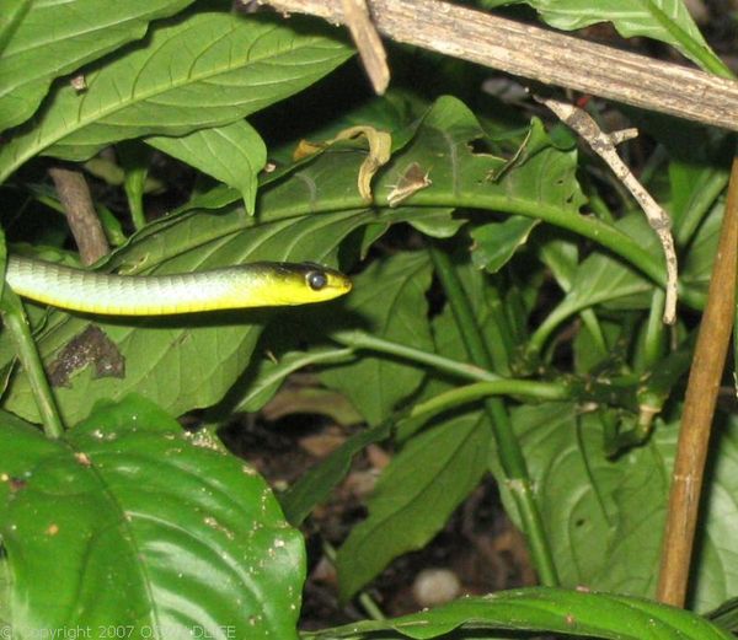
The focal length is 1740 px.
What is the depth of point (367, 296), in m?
0.623
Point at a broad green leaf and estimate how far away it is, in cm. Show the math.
Position in the image: (540, 617)
Edge pixels: (308, 635), (725, 632)
Size in the image = sqrt((725 - 308)^2 + (635 - 632)^2) = 417 px
True size ≈ 10.0 cm
Distance = focal length * true size / size in the image = 1740 * 10.0 / 417 = 41.7 cm
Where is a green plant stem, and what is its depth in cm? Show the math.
Position in the image: (499, 423)
Edge pixels: (438, 248), (554, 585)
Size in the image = sqrt((554 - 438)^2 + (585 - 248)^2) = 356 px
True size ≈ 12.1 cm
Distance = focal length * true size / size in the image = 1740 * 12.1 / 356 = 59.1 cm
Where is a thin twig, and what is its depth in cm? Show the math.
Position in the image: (627, 179)
Edge pixels: (556, 98), (674, 320)
Size in the image = sqrt((674 - 556)^2 + (320 - 98)^2) = 251 px
True size ≈ 6.7 cm
Distance = focal length * true size / size in the image = 1740 * 6.7 / 251 = 46.4 cm
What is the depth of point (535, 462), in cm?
62.1
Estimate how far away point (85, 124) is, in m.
0.460
